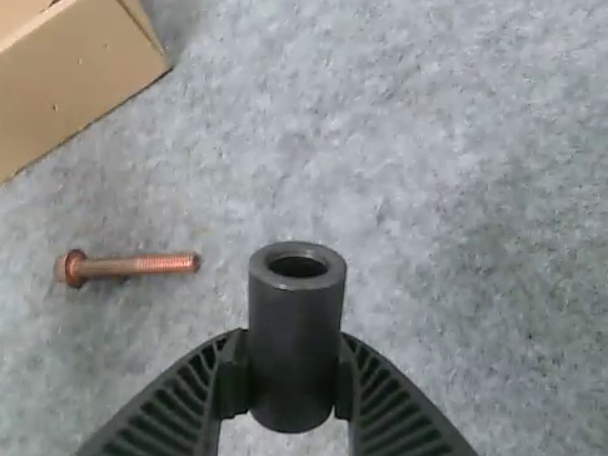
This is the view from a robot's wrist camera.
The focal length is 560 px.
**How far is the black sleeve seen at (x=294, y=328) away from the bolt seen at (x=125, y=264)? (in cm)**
19.4

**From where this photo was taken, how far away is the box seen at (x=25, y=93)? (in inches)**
12.4

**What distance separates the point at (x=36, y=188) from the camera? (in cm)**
34.4

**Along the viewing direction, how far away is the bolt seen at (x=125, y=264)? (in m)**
0.285

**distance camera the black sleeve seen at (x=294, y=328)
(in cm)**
11.2

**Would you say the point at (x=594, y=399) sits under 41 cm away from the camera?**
Yes

